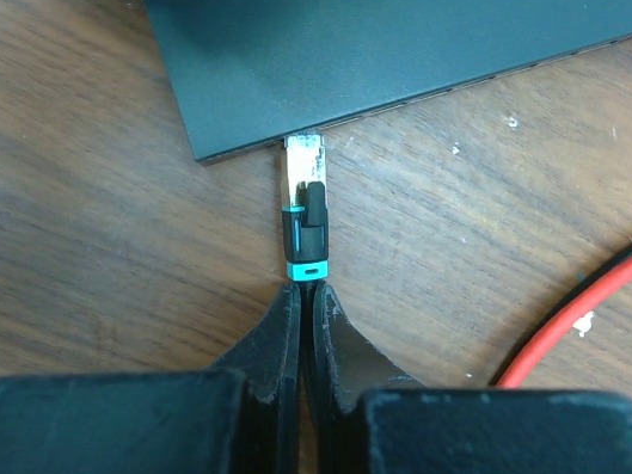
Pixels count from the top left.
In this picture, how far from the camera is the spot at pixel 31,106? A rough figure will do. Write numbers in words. Five inches.
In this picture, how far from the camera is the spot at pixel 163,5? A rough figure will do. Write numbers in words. Five inches.
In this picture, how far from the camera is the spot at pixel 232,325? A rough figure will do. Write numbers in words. Six inches.
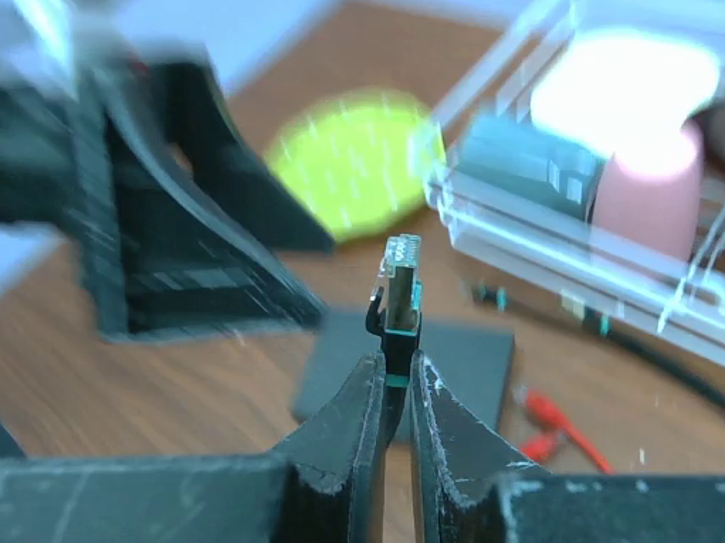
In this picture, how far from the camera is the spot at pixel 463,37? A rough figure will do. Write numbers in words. Twenty-seven inches.
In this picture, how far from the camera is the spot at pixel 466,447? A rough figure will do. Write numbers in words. Three inches.
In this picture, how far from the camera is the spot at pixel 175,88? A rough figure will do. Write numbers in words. Eleven inches.
